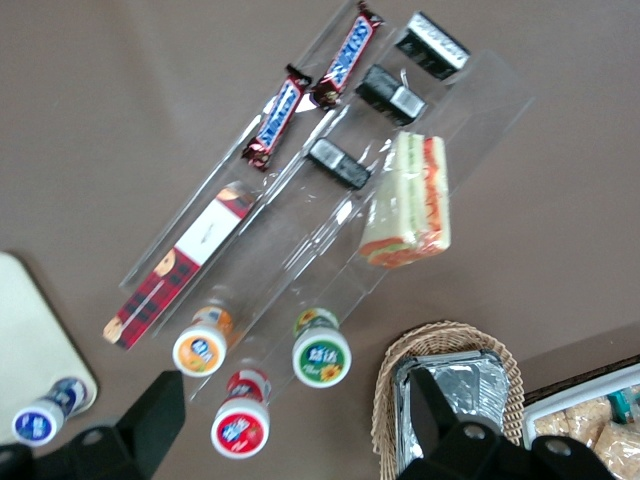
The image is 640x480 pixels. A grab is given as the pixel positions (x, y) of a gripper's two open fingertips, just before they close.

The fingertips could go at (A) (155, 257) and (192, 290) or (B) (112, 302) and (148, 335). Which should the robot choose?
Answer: A

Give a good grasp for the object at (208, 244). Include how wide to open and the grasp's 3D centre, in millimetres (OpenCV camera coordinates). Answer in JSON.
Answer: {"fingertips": [[163, 249], [202, 280]], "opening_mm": 62, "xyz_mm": [-179, 31, 487]}

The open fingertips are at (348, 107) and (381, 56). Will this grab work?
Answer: Yes

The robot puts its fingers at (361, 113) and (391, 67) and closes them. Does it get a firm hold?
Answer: Yes

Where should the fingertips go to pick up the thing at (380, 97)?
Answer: [[367, 115], [408, 83]]

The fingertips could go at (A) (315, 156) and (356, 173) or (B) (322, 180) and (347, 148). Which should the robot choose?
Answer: B

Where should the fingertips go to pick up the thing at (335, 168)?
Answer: [[323, 183], [349, 146]]

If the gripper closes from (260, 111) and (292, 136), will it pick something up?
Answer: Yes

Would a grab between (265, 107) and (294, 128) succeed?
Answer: Yes

